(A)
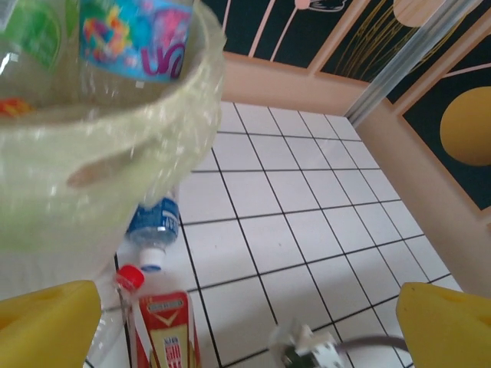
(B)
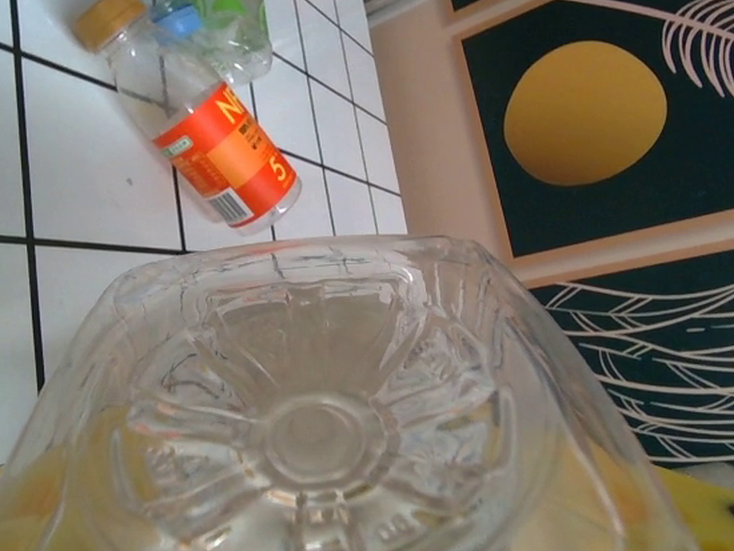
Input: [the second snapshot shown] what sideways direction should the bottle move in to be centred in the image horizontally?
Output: Right.
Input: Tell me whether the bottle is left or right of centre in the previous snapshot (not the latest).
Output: Left.
